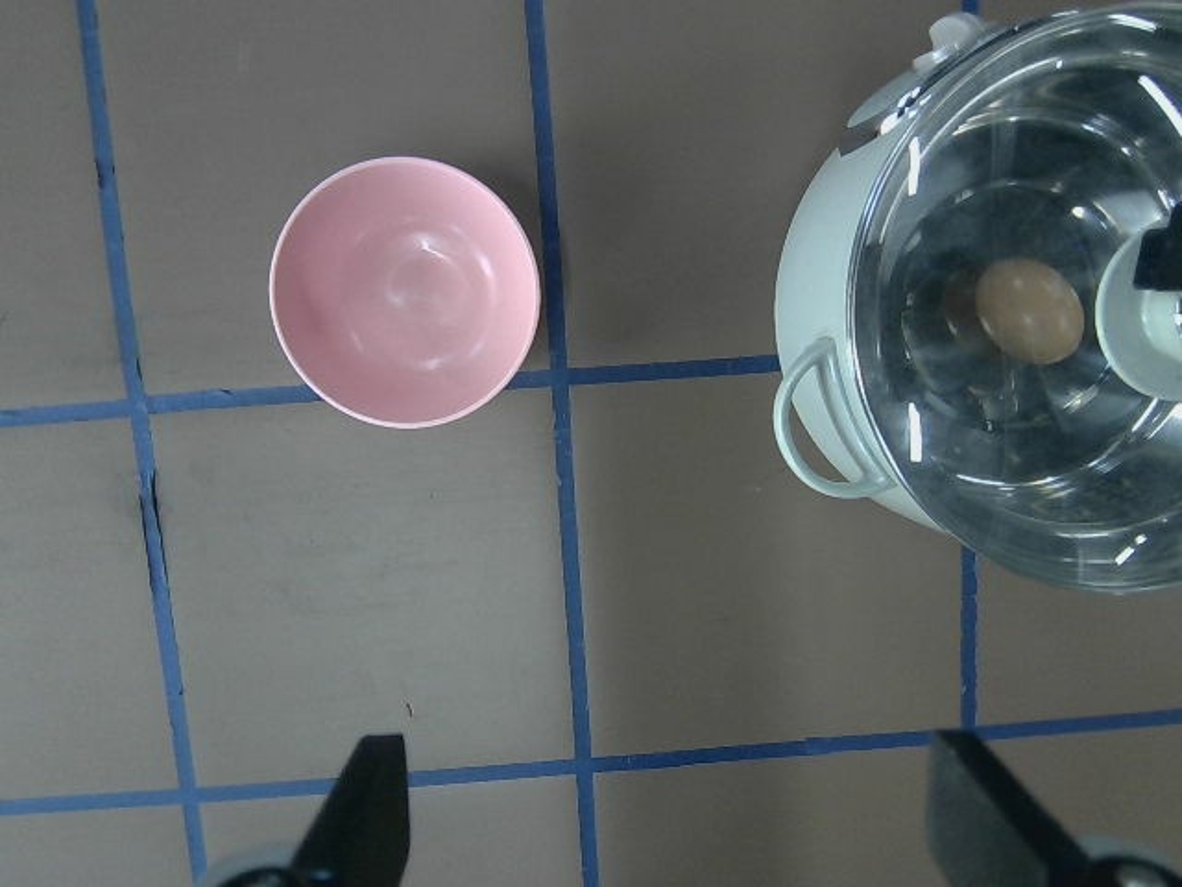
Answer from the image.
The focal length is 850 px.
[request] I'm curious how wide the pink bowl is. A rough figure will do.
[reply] Approx. 0.13 m.
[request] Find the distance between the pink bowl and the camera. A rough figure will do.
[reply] Approx. 0.47 m.
